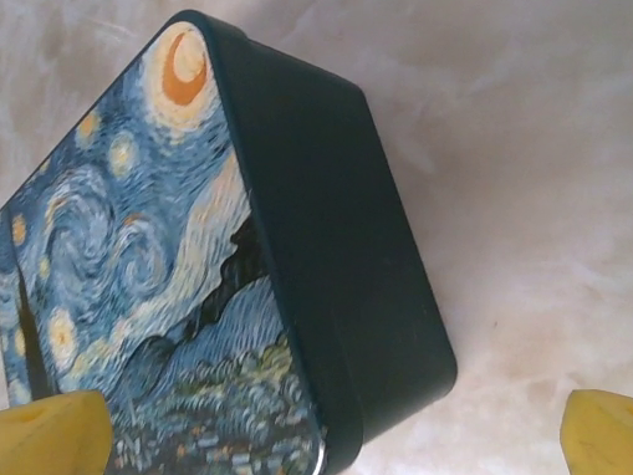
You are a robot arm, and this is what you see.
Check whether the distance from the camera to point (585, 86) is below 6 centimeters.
No
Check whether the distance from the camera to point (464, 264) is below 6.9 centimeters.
No
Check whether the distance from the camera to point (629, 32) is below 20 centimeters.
Yes
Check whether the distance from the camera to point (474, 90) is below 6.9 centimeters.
No
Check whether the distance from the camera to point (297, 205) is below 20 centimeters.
Yes
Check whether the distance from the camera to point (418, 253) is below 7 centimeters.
No
